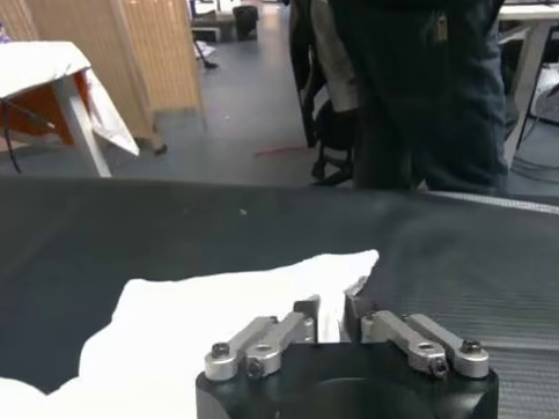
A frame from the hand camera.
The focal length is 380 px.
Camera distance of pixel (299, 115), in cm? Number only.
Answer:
255.2
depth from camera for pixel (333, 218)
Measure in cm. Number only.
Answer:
29.4
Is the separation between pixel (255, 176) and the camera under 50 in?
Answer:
no
